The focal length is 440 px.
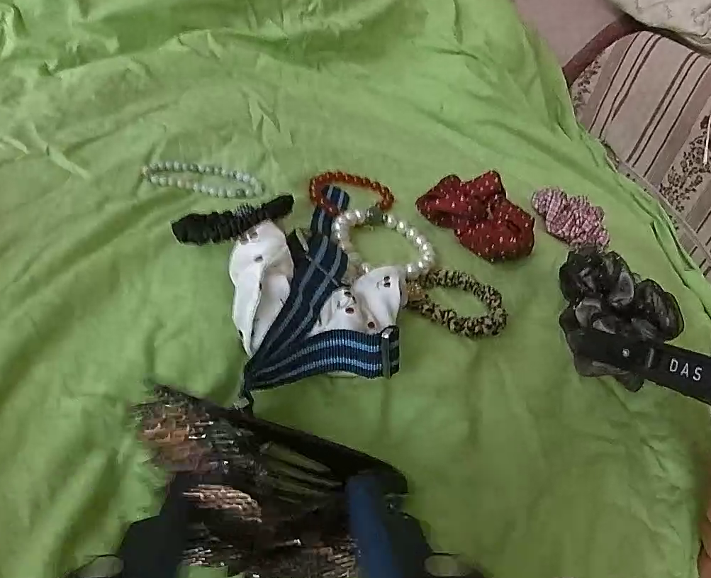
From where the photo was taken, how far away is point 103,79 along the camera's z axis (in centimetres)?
32.5

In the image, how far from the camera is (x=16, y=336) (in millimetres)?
139

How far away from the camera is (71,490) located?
0.358ft

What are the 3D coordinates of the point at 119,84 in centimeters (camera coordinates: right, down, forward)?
(-20.2, -20.0, 33.0)

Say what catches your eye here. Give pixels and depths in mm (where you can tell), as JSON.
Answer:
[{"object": "bronze sequined headband", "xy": [236, 464]}, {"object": "striped sofa", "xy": [704, 131]}, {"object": "pearl bracelet", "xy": [424, 249]}, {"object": "green sheet", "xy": [65, 321], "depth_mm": 155}]

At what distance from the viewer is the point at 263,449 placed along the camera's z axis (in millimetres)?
122

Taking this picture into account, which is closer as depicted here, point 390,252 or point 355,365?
point 355,365

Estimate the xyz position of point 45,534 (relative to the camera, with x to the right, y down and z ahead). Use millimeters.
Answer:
(-94, 73, 93)

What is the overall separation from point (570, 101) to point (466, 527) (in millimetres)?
691

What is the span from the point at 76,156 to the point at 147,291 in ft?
0.498

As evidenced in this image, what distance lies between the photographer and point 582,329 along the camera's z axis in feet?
0.814

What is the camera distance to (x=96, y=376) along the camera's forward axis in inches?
5.67

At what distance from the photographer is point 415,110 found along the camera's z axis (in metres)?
0.471

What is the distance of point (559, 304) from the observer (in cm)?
29.0

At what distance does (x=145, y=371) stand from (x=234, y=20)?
434mm

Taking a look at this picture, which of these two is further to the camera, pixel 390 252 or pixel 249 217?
pixel 390 252

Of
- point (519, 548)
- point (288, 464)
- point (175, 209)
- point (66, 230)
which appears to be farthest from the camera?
point (175, 209)

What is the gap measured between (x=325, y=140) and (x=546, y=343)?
0.235 meters
